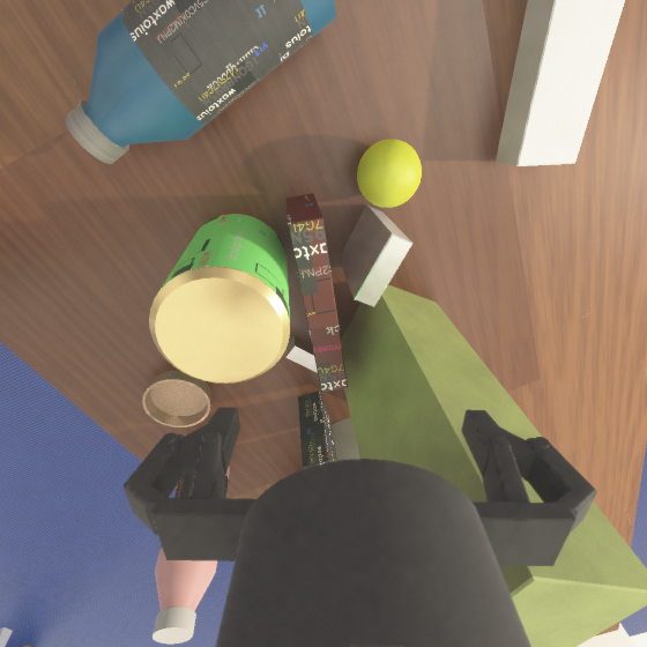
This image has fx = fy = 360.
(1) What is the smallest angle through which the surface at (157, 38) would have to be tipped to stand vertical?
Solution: 77°.
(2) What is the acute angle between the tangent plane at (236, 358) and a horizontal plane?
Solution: 0°.
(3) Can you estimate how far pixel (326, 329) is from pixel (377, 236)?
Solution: 70 millimetres.
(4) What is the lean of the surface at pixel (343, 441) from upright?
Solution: 0°.
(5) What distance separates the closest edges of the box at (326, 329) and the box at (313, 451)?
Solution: 58 millimetres.
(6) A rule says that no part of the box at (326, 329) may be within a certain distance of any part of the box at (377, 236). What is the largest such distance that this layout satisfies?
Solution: 12 millimetres.
